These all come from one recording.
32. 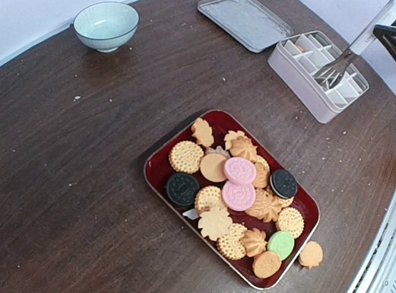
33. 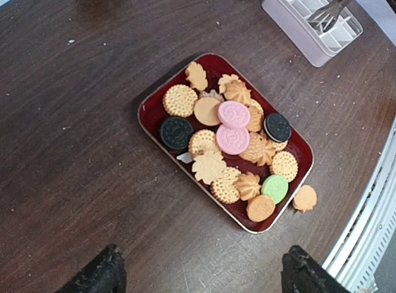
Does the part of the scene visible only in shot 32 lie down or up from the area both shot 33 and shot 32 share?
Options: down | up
up
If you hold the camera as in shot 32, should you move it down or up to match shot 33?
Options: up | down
down
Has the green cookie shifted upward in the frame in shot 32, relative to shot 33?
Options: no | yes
no
